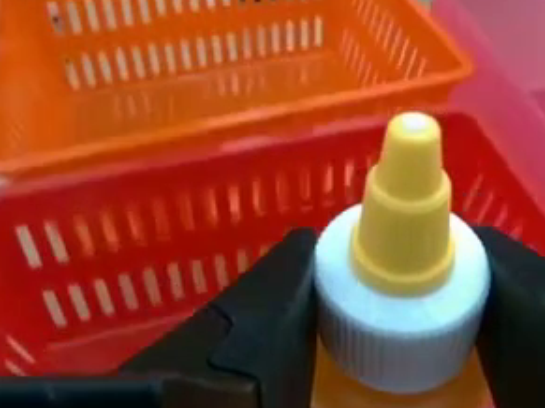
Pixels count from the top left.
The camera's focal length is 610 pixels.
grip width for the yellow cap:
1.2 centimetres.
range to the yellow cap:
8.2 centimetres.
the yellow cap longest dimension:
2.5 centimetres.
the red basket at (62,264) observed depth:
16.8 centimetres.
